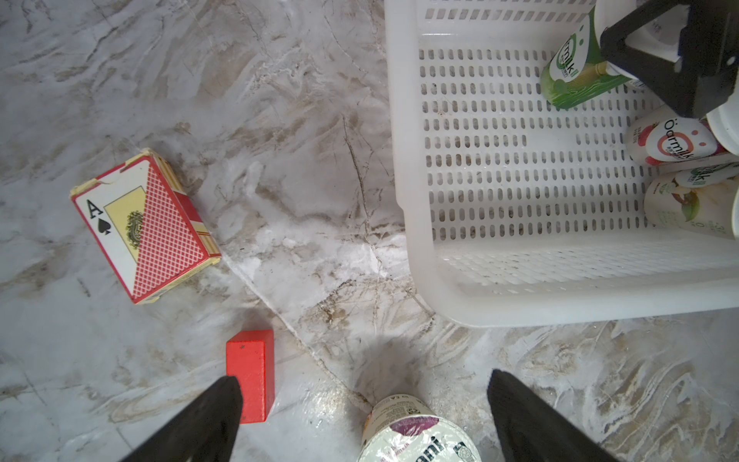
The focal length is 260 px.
<question>Does pointing the jaws straight at the green-sided yogurt cup located at (575, 60) require an upward or a downward shift in the gripper camera image? Use a full sentence.</question>
<answer>In image space, the end effector points at the green-sided yogurt cup located at (575, 60) after moving up.</answer>
<question>how much further forward from the gripper tips to the green-sided yogurt cup located at (575, 60)
[cm] Use a full sentence.</question>
<answer>The axial distance from the jaws to the green-sided yogurt cup located at (575, 60) is 17.9cm.</answer>
<question>Before grasping the green-sided yogurt cup located at (575, 60), should you move the gripper right? True or false?</question>
<answer>true</answer>
